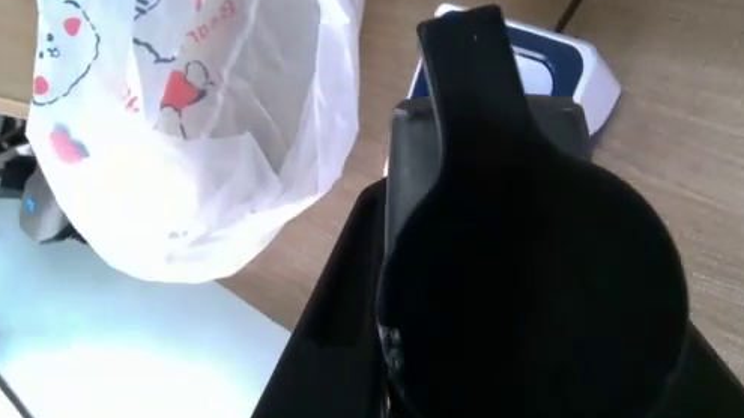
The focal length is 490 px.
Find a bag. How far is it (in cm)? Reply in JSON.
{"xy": [193, 122], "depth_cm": 43.9}
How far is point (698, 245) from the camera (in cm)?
25.8
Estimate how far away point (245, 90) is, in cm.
42.1
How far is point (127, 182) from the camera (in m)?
0.36
